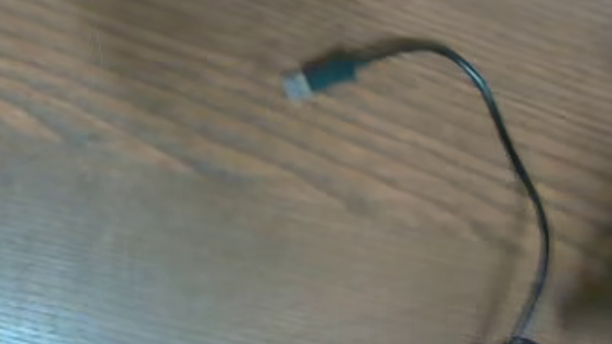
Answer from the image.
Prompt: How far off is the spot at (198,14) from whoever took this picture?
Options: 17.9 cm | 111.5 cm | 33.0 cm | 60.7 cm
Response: 33.0 cm

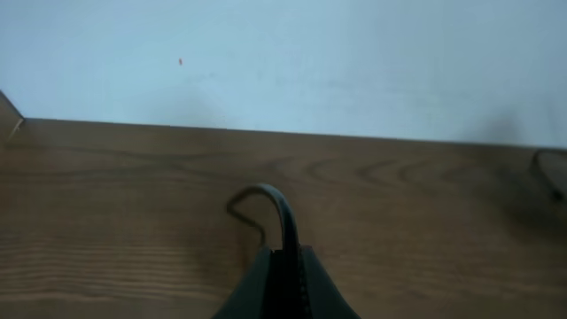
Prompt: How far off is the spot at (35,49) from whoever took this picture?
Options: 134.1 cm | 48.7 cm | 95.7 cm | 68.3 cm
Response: 48.7 cm

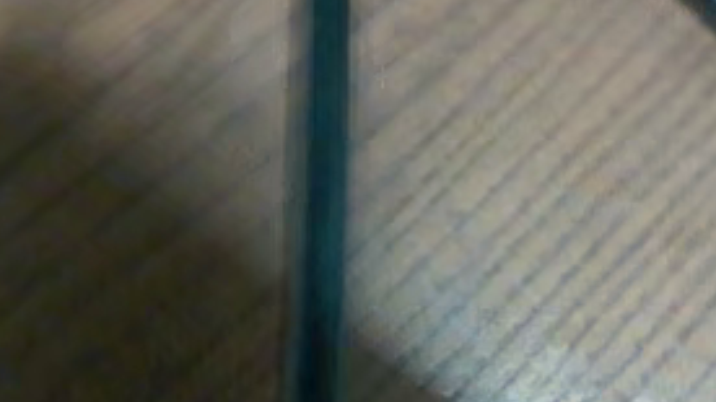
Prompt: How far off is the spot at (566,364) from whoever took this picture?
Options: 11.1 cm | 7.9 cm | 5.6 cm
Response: 11.1 cm

